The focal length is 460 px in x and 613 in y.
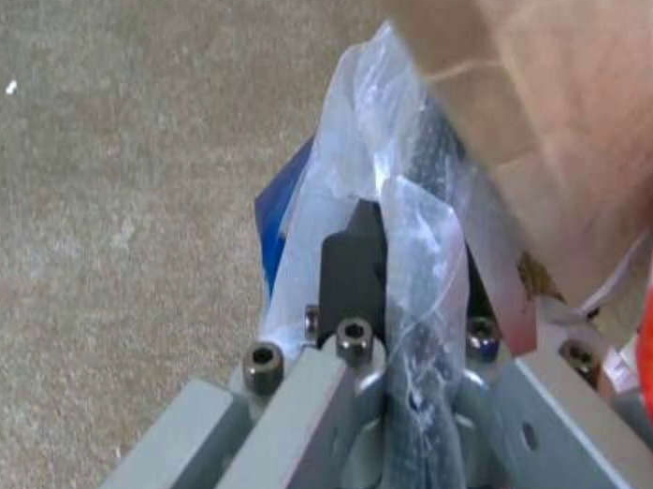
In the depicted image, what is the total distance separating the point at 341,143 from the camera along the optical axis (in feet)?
0.490

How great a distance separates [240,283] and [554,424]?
1.394 ft

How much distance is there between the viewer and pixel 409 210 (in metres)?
0.114

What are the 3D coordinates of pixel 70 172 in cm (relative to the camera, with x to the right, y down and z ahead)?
(-25.2, -5.4, 45.6)

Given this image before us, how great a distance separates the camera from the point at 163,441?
0.076 m

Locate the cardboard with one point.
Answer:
[571,30]

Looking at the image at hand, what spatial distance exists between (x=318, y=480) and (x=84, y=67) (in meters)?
0.513

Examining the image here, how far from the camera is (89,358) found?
0.419 meters

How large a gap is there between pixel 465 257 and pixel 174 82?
1.569 feet

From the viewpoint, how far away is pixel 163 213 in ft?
1.560

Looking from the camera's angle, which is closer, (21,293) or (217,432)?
(217,432)

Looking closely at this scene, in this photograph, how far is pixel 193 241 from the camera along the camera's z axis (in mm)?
478

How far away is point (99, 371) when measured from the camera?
0.419 meters

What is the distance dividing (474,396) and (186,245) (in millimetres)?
414

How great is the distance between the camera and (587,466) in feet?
0.235

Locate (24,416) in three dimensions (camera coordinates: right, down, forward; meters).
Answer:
(-0.253, 0.108, 0.392)

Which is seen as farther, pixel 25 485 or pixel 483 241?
pixel 25 485

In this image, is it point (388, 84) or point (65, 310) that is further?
point (65, 310)
